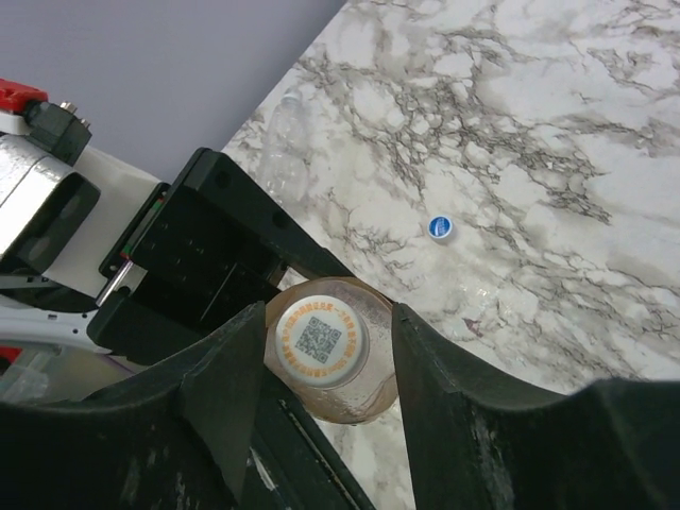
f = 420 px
If the image were flipped so that up becomes down, which side of the white cap at pixel column 319, row 338 would the blue cap at pixel column 441, row 225 be on, right or left?
right
Using a depth slice that isolates whichever of the blue cap at pixel column 441, row 225 and the white cap at pixel column 319, row 338 is nearer, would the slice exclude the white cap at pixel column 319, row 338?
no
After a quarter turn clockwise of the image, which of the blue cap at pixel column 441, row 225 or the white cap at pixel column 319, row 338 lies closer to the left edge?
the white cap
Plotting raw top-origin pixel (x, y) centers on a standard y-up chart, which point sits nearer the chart's bottom, the white cap at pixel column 319, row 338 or the blue cap at pixel column 441, row 225?
the blue cap
Which direction would be a mistaken instruction for sliding from the white cap at pixel column 319, row 338 over to the blue cap at pixel column 441, row 225 in this image, right or left?
left
Does the blue cap at pixel column 441, row 225 fail to be farther from the camera than the white cap at pixel column 319, row 338?
no
